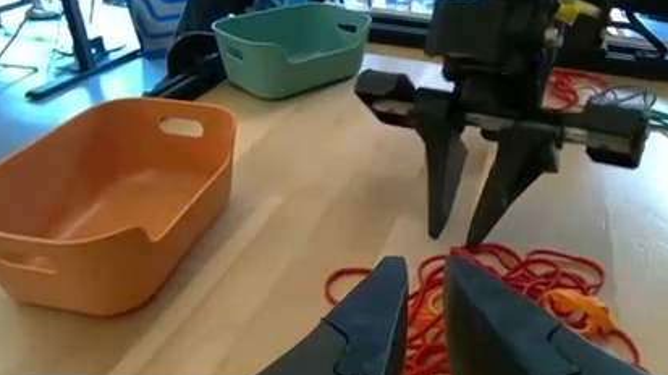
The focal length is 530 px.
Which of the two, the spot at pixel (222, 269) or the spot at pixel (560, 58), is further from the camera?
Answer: the spot at pixel (560, 58)
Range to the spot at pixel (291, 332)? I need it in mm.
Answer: 269 millimeters
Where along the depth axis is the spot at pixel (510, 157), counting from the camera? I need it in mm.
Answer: 288 millimeters
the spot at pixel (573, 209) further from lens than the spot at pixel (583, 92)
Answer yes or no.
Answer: no
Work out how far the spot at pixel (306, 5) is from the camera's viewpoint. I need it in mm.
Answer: 609 millimeters
